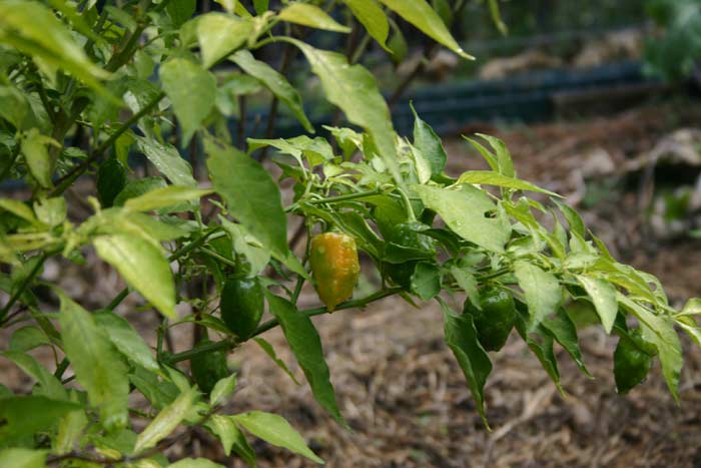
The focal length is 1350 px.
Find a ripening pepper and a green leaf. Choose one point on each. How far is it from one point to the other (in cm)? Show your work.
Ripening pepper: at (333, 267), depth ≈ 75.0 cm
Green leaf: at (356, 99), depth ≈ 62.4 cm
Difference in the image plane ≈ 8.1 cm
Depth difference = 75.0 − 62.4 = 12.6 cm
Total distance = √(difference in the image plane² + depth difference²) = √(8.1² + 12.6²) = 15.0 cm
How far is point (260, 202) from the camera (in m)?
0.639
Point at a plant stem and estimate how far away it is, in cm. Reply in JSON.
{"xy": [273, 324], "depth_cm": 80.0}
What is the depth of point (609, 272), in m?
0.731
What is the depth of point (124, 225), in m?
0.607
